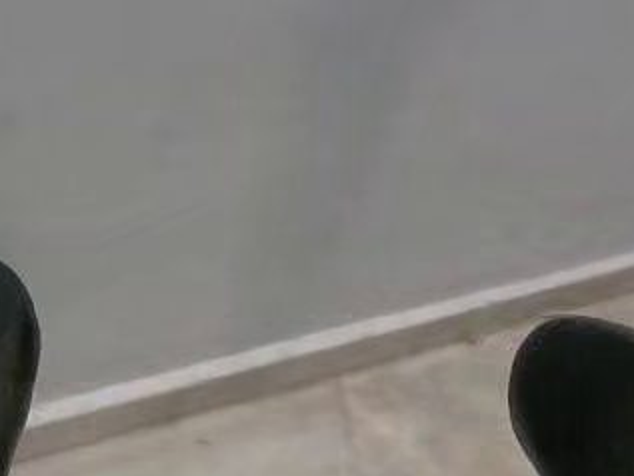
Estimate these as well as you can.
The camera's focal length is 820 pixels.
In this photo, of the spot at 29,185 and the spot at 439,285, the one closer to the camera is the spot at 29,185.
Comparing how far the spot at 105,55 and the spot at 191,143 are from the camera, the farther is the spot at 191,143.
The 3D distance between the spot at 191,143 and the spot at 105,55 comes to 0.099 meters.
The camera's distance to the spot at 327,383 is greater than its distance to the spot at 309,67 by 0.402 meters.
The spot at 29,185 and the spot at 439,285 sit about 0.496 meters from each other.
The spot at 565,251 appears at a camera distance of 0.924 meters.
